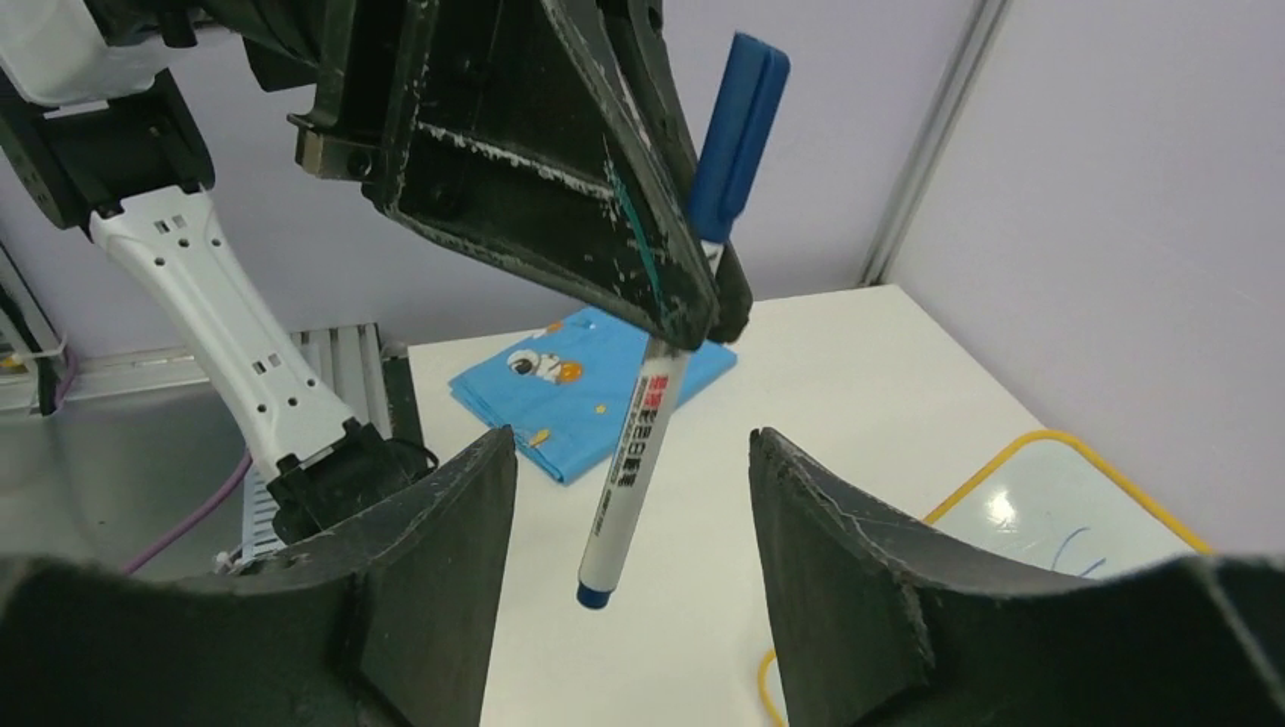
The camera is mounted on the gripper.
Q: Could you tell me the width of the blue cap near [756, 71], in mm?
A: 11 mm
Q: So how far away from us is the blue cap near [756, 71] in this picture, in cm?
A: 12.4 cm
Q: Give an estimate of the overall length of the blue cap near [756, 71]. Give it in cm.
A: 3.8 cm
